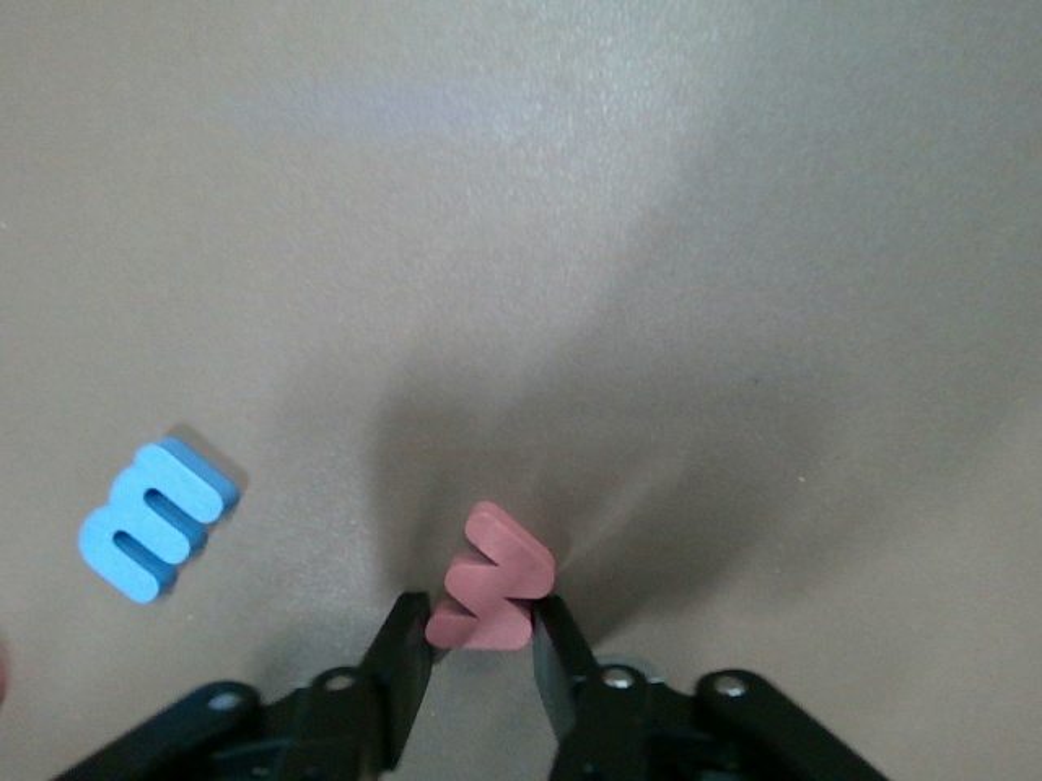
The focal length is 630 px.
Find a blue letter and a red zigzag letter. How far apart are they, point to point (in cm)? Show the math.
Blue letter: pixel (155, 519), depth ≈ 14.9 cm
Red zigzag letter: pixel (494, 588), depth ≈ 14.5 cm
Difference across the image ≈ 8.3 cm
Depth difference = 14.9 − 14.5 = 0.4 cm
Total distance = √(difference across the image² + depth difference²) = √(8.3² + 0.4²) = 8.3 cm
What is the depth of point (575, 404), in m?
0.147
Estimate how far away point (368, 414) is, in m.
0.150
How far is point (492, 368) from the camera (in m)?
0.147
